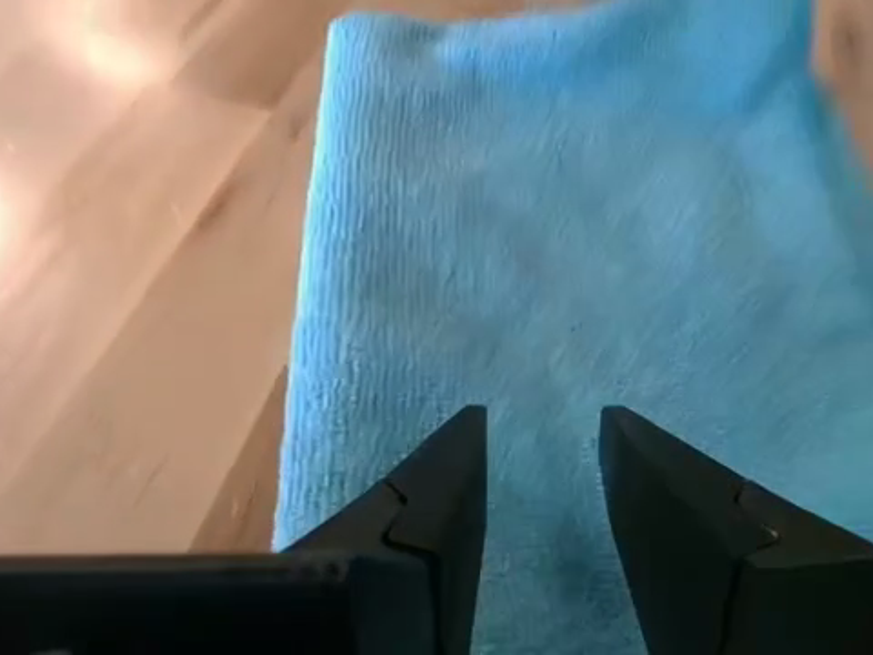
- What left/right and up/down correction puts the cloth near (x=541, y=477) dead ahead of the jaws?
- Left: 0.0 in; down: 0.7 in.
- Forward distance along the gripper's pointing direction, fingertips to the cloth?
- Roughly 0.6 in.
